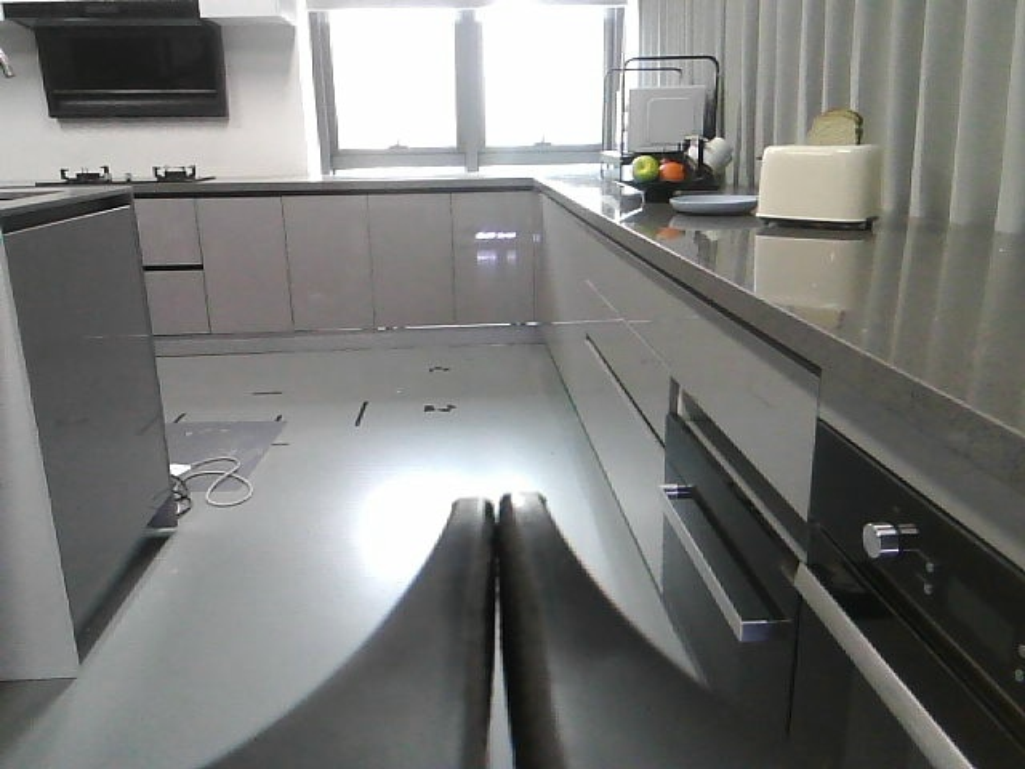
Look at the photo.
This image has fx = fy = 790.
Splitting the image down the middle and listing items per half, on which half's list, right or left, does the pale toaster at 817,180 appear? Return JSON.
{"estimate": "right"}
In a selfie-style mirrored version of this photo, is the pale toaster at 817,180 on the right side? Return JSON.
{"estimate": "no"}
